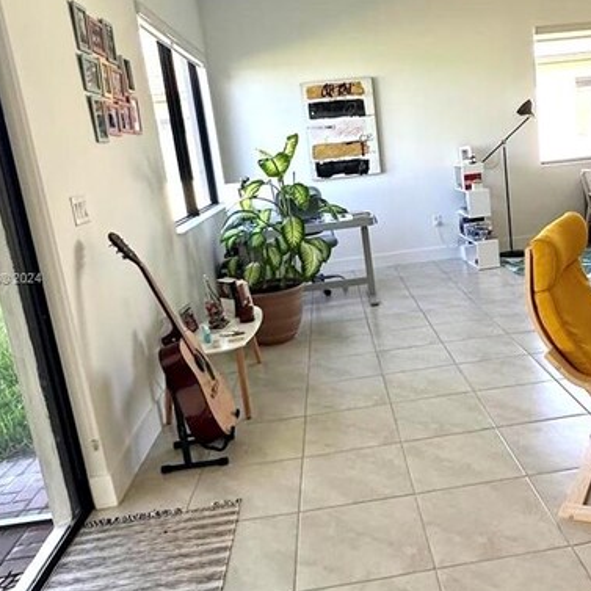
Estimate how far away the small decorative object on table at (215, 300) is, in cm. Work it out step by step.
Endpoints: (205, 277), (220, 329)
Physical size ≈ 29.0 cm
Size in pixels = √((220 − 205)² + (329 − 277)²) = 54 px
Focal length ≈ 580 px
Distance from the camera = focal length × physical size / size in pixels = 580 × 29.0 / 54 = 311.5 cm
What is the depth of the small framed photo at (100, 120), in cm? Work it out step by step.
Endpoints: (95, 98), (104, 143)
Physical size ≈ 20.4 cm
Size in pixels = √((104 − 95)² + (143 − 98)²) = 46 px
Distance from the camera = focal length × physical size / size in pixels = 580 × 20.4 / 46 = 257.2 cm
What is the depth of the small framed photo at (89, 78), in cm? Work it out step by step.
Endpoints: (85, 54), (92, 95)
Physical size ≈ 18.5 cm
Size in pixels = √((92 − 85)² + (95 − 54)²) = 42 px
Distance from the camera = focal length × physical size / size in pixels = 580 × 18.5 / 42 = 255.5 cm
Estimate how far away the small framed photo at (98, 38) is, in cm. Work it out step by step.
Endpoints: (97, 17), (97, 54)
Physical size ≈ 16.8 cm
Size in pixels = 54 − 17 = 37 px
Distance from the camera = focal length × physical size / size in pixels = 580 × 16.8 / 37 = 263.4 cm
